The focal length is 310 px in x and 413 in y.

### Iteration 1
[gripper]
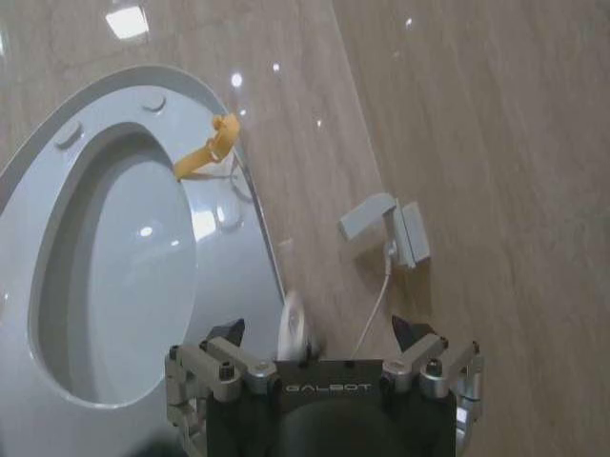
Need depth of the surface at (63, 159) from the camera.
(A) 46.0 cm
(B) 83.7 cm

A


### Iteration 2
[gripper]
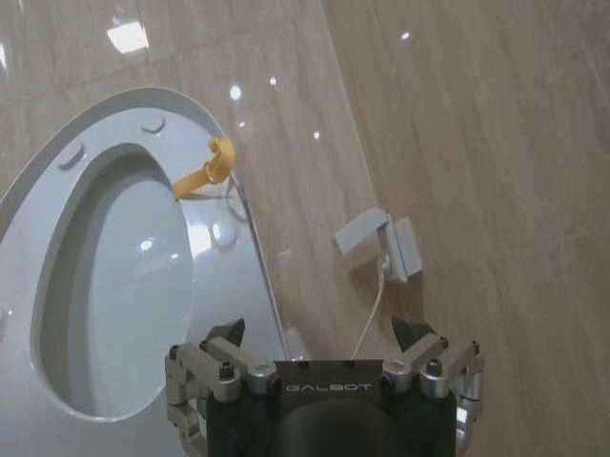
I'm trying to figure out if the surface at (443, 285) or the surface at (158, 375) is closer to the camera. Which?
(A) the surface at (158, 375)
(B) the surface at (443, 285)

A

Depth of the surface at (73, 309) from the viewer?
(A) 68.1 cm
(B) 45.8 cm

B

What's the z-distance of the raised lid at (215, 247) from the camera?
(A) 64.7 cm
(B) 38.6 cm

B

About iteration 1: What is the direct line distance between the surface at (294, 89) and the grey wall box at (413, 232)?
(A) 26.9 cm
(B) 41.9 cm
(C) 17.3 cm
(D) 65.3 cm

B


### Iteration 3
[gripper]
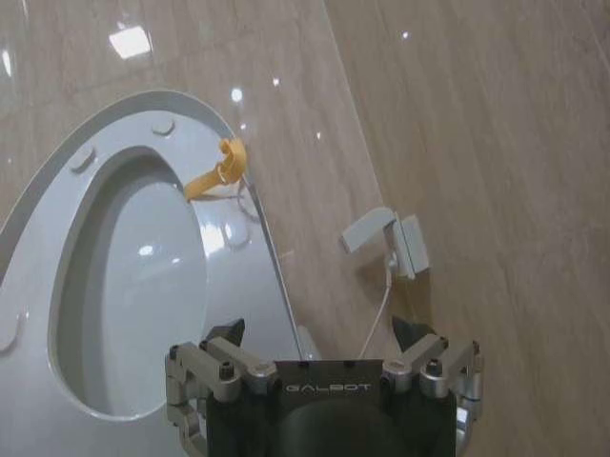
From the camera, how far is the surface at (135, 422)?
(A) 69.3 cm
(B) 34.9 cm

B

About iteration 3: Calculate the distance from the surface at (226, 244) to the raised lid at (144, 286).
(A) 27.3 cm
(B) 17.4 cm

B

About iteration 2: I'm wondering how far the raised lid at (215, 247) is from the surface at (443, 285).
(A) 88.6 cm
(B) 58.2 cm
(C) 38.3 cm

C

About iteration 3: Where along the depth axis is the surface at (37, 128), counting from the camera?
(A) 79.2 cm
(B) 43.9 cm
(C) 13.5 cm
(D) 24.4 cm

A

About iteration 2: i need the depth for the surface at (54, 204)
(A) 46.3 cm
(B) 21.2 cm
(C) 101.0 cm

A

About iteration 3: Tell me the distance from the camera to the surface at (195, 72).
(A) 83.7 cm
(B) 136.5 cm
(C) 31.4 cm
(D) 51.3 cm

A

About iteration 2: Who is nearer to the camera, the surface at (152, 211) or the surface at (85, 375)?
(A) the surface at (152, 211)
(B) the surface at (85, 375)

B

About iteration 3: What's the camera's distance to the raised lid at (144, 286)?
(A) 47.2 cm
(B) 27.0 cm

A

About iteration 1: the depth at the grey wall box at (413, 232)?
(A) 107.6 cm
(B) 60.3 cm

B

